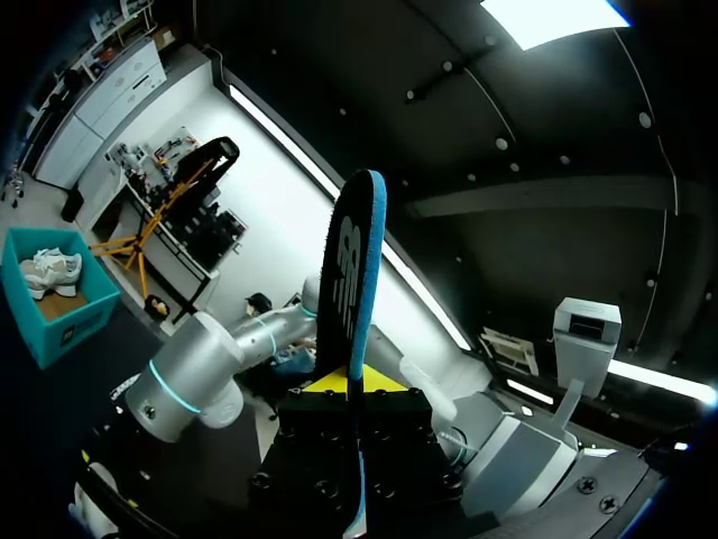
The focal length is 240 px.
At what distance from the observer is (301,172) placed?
2.997 metres

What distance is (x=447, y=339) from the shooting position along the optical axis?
4.397 meters

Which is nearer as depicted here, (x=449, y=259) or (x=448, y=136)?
(x=448, y=136)

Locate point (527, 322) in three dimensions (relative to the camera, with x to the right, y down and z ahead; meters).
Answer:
(2.754, 0.766, 3.064)

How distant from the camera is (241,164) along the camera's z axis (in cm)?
260.4

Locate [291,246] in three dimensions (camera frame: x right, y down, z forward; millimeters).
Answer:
(-864, -377, 3000)

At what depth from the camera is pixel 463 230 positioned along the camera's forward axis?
3031 mm

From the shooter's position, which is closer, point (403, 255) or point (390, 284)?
point (403, 255)

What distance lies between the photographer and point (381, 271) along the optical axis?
360.9 cm

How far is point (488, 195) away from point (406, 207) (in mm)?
1385

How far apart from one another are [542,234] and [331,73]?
314.2cm

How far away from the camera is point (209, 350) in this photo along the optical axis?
0.780 feet

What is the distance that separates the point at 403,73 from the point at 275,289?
2.929 m

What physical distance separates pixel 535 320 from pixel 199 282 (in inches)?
192.71

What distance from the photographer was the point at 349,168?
293.4cm

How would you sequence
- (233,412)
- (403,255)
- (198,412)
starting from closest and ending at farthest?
(198,412), (233,412), (403,255)

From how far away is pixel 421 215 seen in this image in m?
3.007
